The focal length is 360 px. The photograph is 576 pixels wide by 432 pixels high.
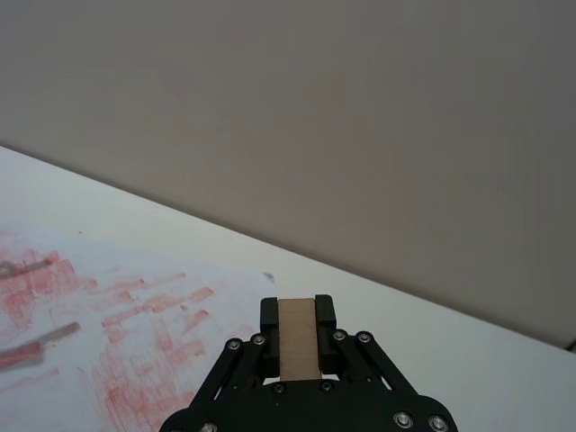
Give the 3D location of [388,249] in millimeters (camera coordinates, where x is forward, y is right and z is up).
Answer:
(379, 105, -36)

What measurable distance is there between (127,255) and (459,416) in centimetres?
32.3

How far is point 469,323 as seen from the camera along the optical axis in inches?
13.97

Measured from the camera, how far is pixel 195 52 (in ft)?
1.083

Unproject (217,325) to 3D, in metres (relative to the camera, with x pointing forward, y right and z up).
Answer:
(0.300, -0.062, -0.093)

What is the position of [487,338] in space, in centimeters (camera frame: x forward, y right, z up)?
(34.3, 19.3, -12.0)

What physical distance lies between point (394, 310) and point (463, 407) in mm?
98

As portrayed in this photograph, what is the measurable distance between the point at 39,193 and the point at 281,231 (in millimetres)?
272

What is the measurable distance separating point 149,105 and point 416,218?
0.300 metres

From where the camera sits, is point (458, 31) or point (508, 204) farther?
point (508, 204)

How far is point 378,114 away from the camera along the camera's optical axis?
1.018ft

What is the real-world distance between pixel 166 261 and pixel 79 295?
7.8cm

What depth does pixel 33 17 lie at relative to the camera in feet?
1.183

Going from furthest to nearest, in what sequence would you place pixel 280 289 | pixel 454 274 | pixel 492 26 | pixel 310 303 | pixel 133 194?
1. pixel 133 194
2. pixel 454 274
3. pixel 280 289
4. pixel 492 26
5. pixel 310 303

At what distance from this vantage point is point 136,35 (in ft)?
1.112

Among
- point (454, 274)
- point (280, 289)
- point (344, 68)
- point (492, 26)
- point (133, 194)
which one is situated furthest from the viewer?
point (133, 194)

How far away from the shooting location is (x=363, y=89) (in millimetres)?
303

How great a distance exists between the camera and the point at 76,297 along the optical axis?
11.62 inches

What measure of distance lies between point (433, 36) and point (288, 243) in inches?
9.70

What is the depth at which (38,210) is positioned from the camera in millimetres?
367

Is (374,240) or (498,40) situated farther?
(374,240)

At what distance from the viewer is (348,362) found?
129mm

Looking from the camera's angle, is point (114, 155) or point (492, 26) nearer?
point (492, 26)
